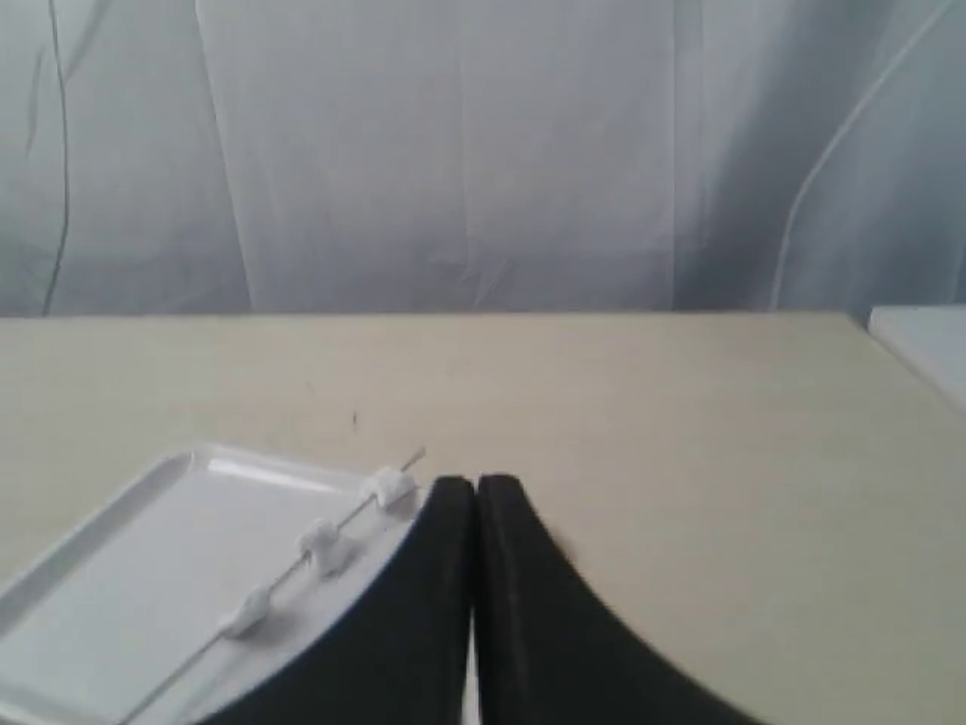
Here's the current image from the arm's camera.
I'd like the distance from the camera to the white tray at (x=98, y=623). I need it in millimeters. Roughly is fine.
The white tray at (x=98, y=623) appears at a camera distance of 375 millimeters.

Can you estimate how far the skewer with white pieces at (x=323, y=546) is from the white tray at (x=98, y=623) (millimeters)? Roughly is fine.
From the white tray at (x=98, y=623) to the skewer with white pieces at (x=323, y=546) it is 114 millimeters.

